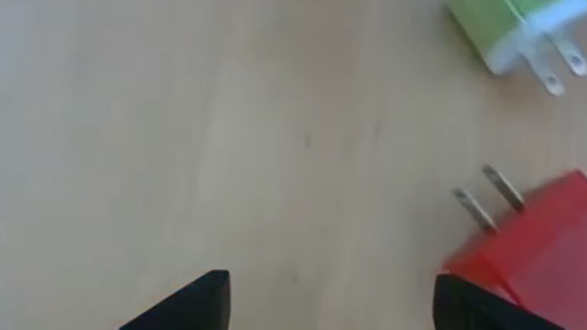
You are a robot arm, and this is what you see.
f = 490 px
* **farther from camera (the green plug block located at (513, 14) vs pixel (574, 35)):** Pixel (574, 35).
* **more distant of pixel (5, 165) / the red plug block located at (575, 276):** Pixel (5, 165).
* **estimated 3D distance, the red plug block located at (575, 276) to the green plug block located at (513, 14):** 8 centimeters.
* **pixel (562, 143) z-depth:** 18 centimeters.
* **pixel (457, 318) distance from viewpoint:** 9 centimeters.
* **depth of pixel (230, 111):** 17 centimeters.
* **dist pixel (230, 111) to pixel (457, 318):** 11 centimeters.
